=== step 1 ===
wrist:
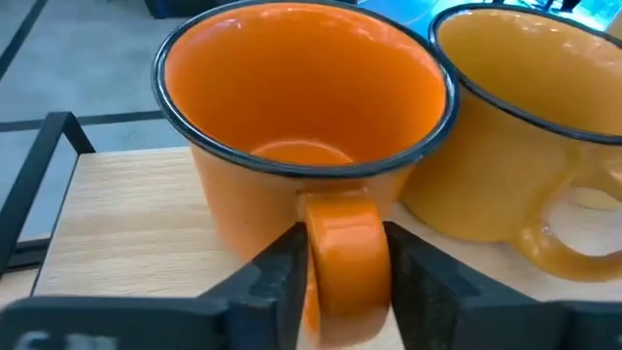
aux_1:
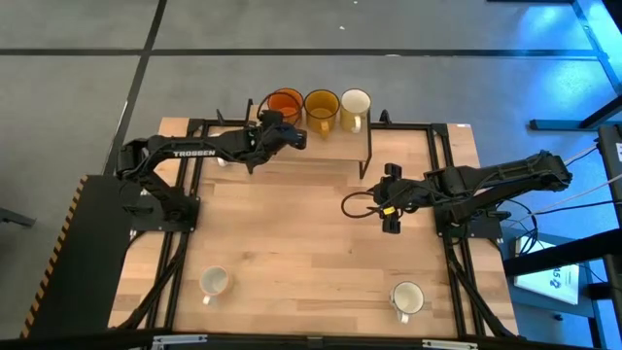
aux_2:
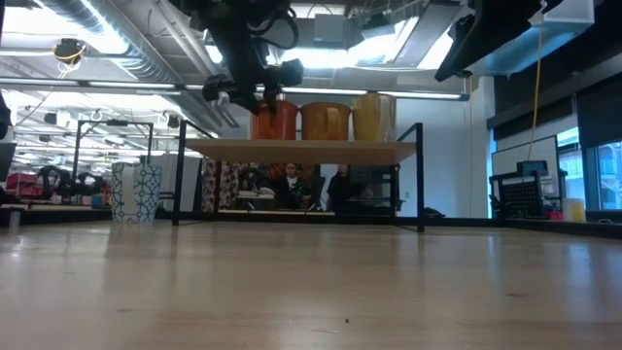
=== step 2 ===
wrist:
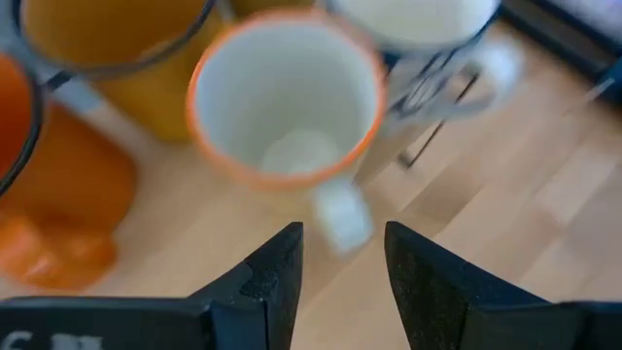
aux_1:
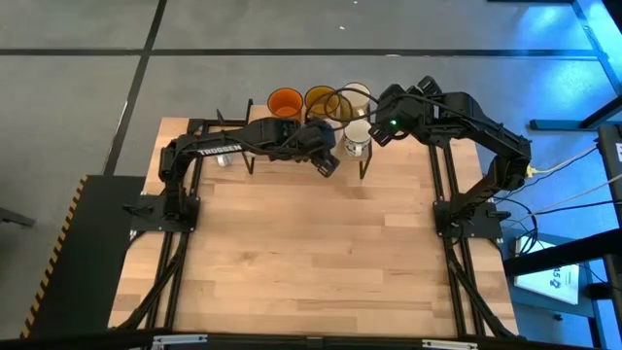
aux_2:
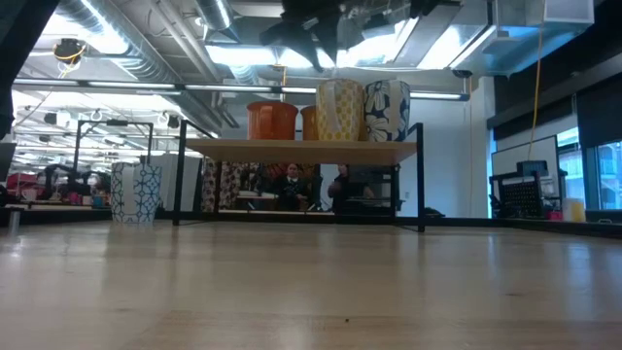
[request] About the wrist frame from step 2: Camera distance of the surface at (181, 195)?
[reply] Seen from the camera, the surface at (181, 195) lies at a depth of 9.0 in.
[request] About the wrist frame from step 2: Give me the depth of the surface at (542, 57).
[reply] Judging by eye, the surface at (542, 57) is 17.1 in from the camera.
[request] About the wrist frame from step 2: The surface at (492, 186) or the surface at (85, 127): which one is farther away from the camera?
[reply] For the surface at (492, 186) versus the surface at (85, 127), the deeper object is the surface at (492, 186).
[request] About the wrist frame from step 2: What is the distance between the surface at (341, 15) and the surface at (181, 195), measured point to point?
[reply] The surface at (341, 15) and the surface at (181, 195) are 6.4 in apart.
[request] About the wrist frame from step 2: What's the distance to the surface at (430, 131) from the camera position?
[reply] Seen from the camera, the surface at (430, 131) lies at a depth of 15.8 in.
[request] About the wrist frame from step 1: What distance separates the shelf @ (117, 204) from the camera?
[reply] Along the camera's viewing axis, the shelf @ (117, 204) is 7.1 in out.
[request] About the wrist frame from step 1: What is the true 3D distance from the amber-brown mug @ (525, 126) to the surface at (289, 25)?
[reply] The amber-brown mug @ (525, 126) and the surface at (289, 25) are 4.5 in apart.
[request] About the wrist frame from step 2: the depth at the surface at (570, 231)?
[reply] Measured from the camera, the surface at (570, 231) is 14.1 in away.
